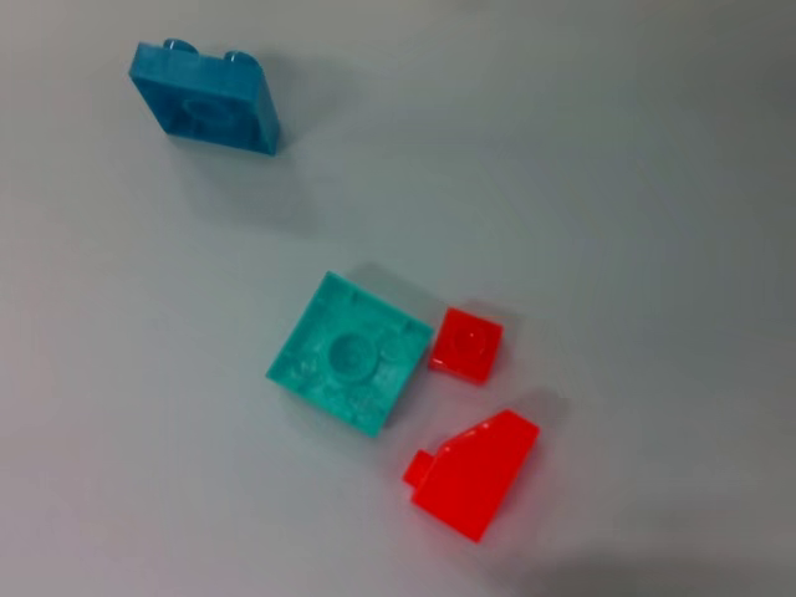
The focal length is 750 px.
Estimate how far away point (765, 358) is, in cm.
20.3
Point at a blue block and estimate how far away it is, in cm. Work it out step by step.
Pixel: (205, 98)
Endpoints: (130, 77), (274, 107)
Size in the image = √((274 − 130)² + (107 − 77)²) = 147 px
Physical size ≈ 3.6 cm
Distance = focal length × physical size ÷ size in the image = 750 × 3.6 ÷ 147 = 18.4 cm
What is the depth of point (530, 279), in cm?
20.8
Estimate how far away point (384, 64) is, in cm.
22.2
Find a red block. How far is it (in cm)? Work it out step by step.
Pixel: (460, 484)
Endpoints: (436, 516), (497, 414)
Size in the image = √((497 − 436)² + (516 − 414)²) = 119 px
Physical size ≈ 2.9 cm
Distance = focal length × physical size ÷ size in the image = 750 × 2.9 ÷ 119 = 18.3 cm
